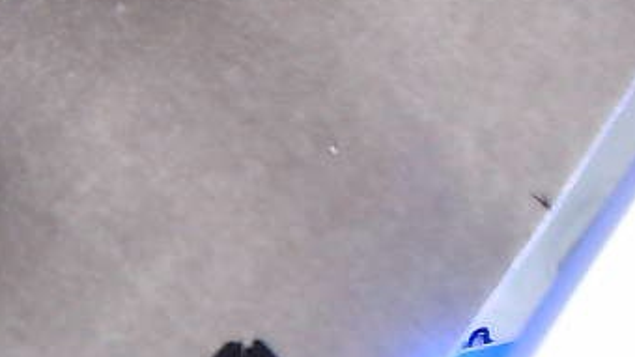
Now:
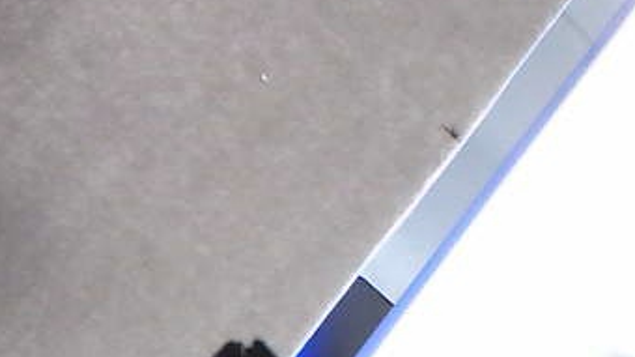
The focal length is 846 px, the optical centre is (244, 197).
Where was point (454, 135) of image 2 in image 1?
[545, 203]
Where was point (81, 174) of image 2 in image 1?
[131, 278]
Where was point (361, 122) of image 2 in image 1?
[442, 195]
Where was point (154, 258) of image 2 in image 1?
out of view
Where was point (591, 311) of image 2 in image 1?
out of view
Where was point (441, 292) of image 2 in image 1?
out of view
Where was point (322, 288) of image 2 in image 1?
out of view
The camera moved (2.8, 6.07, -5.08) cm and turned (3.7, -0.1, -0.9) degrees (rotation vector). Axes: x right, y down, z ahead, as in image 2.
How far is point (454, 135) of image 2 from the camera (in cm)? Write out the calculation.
Match in image 1: (545, 203)
Lens distortion: small
Without the rotation = (545, 203) rotated by (-3.7, 0.1, 0.9) degrees = (547, 263)
Shift in y = 263 - 135 = 128 px
Pixels from centre = 263 - 197 = 66 px
Depth = (focal length · move down - pixels from centre · move ahead) / shift = (846 · 6.07 - 66 · (-5.08)) / 128 = (5135.22 - (-335.28)) / 128 = 5470.5 / 128 = 42.7 cm
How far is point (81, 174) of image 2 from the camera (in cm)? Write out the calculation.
Match in image 1: (131, 278)
Lens distortion: small
Without the rotation = (131, 278) rotated by (-3.7, 0.1, 0.9) degrees = (130, 332)
Shift in y = 332 - 174 = 158 px
Pixels from centre = 332 - 197 = 135 px
Depth = (focal length · move down - pixels from centre · move ahead) / shift = (846 · 6.07 - 135 · (-5.08)) / 158 = (5135.22 - (-685.8)) / 158 = 5821.02 / 158 = 36.8 cm
